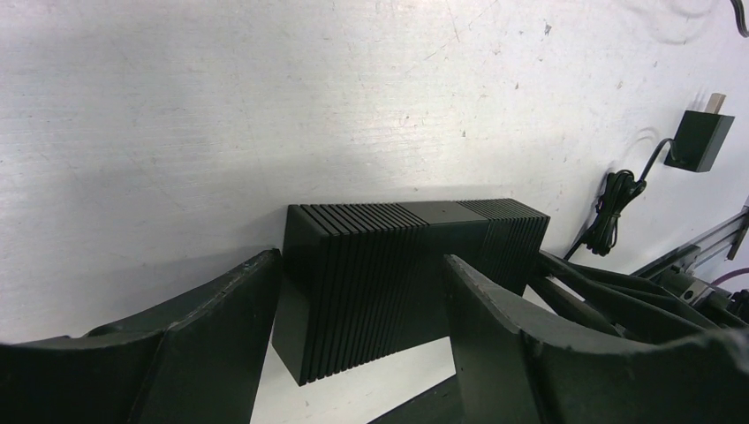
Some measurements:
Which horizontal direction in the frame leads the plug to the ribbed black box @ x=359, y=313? Left.
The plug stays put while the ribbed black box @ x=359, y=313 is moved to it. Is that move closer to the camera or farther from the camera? Farther.
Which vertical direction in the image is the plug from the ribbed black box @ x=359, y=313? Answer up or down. Up.
